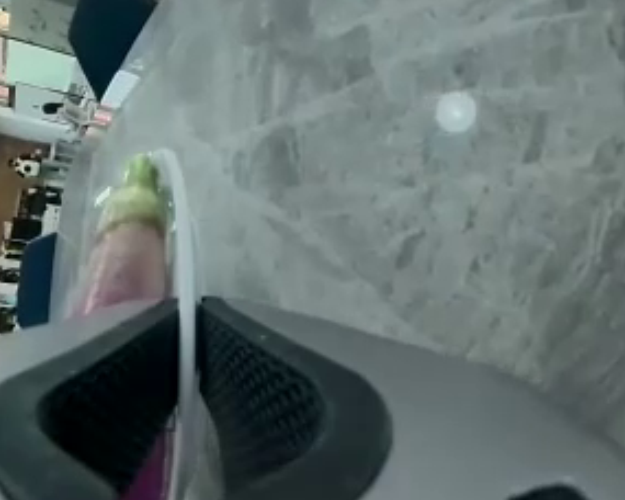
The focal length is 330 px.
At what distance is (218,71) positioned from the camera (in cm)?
19.9

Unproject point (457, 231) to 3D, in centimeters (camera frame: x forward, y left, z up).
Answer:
(10.6, -4.4, 0.4)

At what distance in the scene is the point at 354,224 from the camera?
0.430ft

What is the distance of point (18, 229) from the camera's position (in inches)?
142.64

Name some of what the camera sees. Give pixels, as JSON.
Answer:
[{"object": "plate", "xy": [187, 248]}]

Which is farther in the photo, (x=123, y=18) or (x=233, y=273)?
(x=123, y=18)

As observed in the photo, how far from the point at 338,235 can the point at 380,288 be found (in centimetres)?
2.6

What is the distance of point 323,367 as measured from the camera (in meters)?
0.081

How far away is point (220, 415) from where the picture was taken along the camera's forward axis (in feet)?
0.333

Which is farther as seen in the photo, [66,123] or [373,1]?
[66,123]

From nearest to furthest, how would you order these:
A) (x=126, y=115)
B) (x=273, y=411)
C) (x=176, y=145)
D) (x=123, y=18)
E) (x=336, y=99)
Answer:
(x=273, y=411) < (x=336, y=99) < (x=176, y=145) < (x=126, y=115) < (x=123, y=18)

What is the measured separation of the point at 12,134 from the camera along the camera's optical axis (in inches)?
131.44

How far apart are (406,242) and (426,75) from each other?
5.7 cm

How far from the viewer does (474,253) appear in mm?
103

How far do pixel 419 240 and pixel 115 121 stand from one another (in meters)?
0.454

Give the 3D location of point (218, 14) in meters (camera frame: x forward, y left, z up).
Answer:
(0.202, 0.062, 0.177)

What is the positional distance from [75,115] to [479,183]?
5319mm

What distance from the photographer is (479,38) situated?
9.4cm
